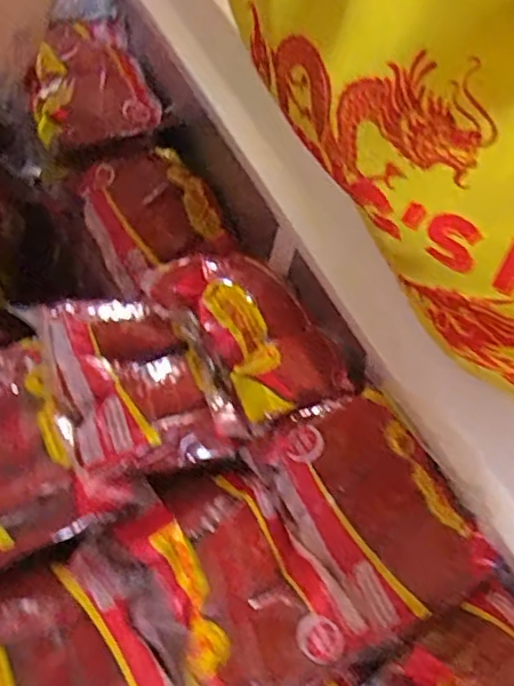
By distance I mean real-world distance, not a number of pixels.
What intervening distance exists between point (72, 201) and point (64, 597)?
308 mm

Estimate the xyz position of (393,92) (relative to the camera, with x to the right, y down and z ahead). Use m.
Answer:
(0.046, -0.083, 0.225)

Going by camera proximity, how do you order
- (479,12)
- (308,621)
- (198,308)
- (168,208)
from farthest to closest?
(168,208)
(198,308)
(308,621)
(479,12)

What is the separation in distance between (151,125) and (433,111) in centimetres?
37.2

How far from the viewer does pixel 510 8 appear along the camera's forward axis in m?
0.187

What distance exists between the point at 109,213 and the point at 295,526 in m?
0.287

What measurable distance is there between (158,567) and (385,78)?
250 millimetres

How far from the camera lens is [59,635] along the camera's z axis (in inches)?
12.48

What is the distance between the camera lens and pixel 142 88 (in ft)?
1.796

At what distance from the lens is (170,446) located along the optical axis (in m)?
0.365

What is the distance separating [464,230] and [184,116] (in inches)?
14.49

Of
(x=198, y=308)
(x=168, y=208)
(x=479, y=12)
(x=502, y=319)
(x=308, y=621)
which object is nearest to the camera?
(x=479, y=12)

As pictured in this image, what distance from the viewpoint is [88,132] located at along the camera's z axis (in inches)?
20.60

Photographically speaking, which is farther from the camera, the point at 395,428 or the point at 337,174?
the point at 395,428

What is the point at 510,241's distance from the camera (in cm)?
22.8

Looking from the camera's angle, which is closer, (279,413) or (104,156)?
(279,413)

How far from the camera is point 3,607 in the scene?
1.039ft

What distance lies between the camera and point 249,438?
0.373 meters

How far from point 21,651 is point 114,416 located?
12.4 centimetres

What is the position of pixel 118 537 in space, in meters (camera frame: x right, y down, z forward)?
(-0.073, 0.102, 0.341)

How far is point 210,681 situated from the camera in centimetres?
31.0

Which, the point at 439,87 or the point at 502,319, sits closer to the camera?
the point at 439,87

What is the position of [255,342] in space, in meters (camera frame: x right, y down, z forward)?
(-0.001, 0.000, 0.402)
